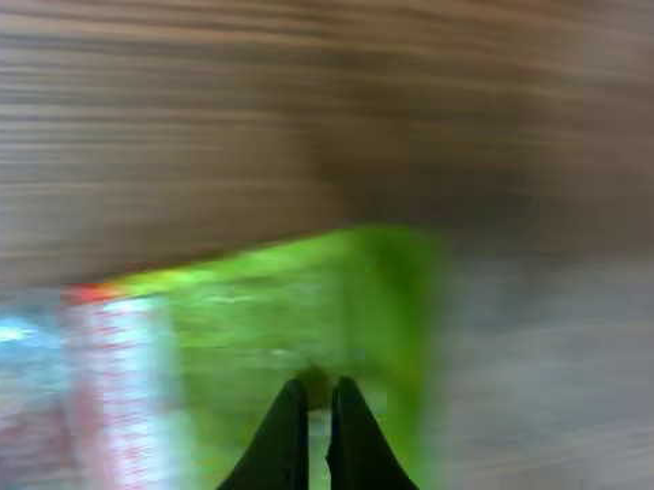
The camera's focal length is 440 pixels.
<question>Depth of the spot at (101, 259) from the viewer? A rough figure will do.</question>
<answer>~10 cm.</answer>
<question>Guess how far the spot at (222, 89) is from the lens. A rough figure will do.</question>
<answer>~10 cm.</answer>
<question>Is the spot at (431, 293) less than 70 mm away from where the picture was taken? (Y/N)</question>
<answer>N.</answer>
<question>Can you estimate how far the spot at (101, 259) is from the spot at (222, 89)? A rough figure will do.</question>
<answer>~5 cm.</answer>
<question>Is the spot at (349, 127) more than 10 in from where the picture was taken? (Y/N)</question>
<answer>N.</answer>
